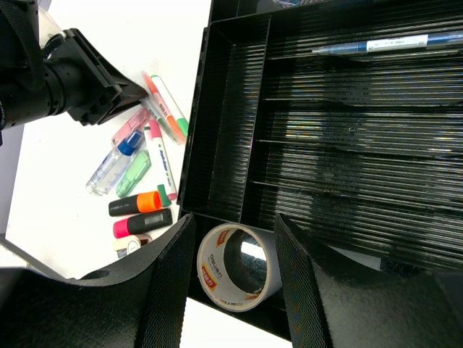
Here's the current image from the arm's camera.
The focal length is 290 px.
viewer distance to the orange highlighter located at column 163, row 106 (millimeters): 408
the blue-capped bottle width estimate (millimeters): 36
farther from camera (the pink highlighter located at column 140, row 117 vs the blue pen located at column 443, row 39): pink highlighter
